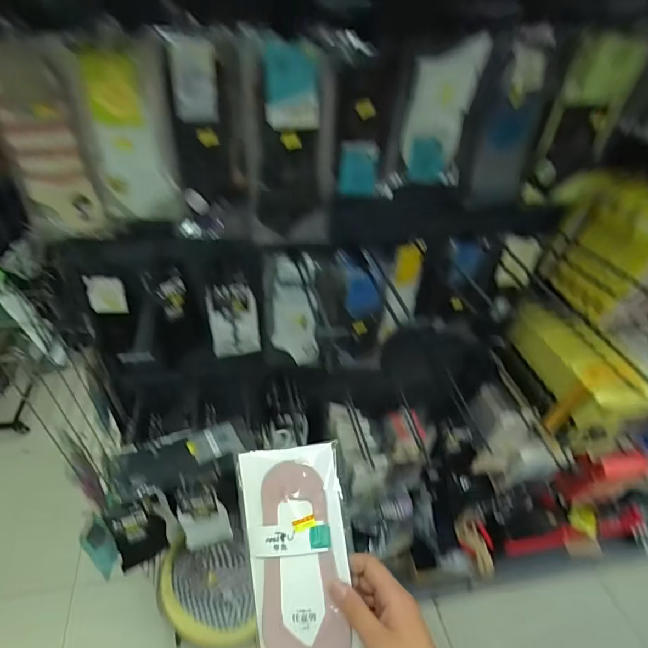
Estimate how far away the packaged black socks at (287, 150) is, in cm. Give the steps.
Endpoints: (287, 41), (287, 241)
True size ≈ 28.1 cm
Apparent size = 241 - 41 = 200 px
Focal length ≈ 420 px
Depth = focal length * true size / apparent size = 420 * 28.1 / 200 = 59.0 cm
